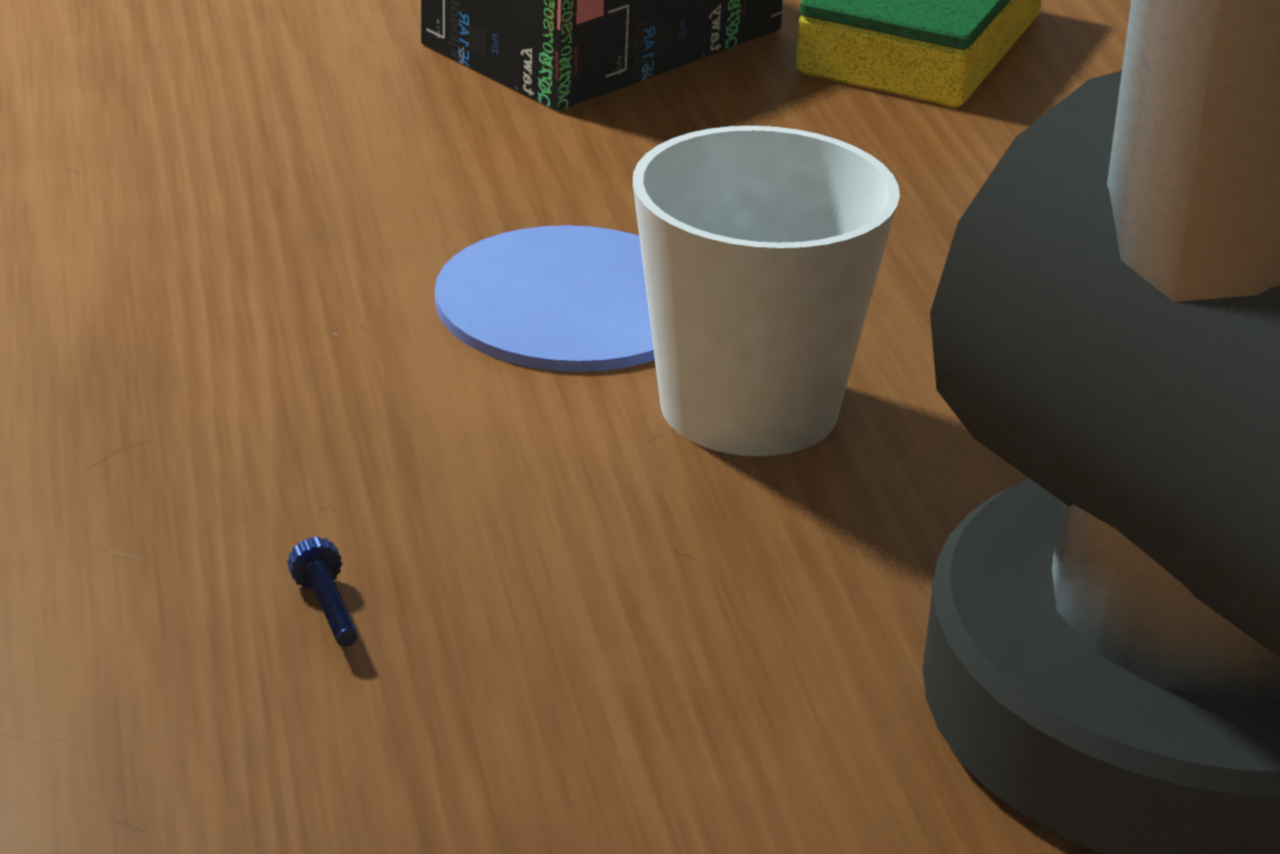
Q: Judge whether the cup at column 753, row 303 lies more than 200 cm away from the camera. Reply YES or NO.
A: NO
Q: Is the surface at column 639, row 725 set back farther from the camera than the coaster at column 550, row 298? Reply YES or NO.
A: NO
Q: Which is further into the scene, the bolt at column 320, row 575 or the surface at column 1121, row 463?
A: the bolt at column 320, row 575
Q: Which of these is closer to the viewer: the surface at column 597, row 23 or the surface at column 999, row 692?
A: the surface at column 999, row 692
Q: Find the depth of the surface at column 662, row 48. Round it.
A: about 100 cm
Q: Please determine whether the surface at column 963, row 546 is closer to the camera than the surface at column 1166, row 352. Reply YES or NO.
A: NO
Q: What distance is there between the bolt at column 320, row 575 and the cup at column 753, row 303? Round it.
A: about 15 cm
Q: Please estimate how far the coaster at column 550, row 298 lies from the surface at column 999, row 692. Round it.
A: about 27 cm
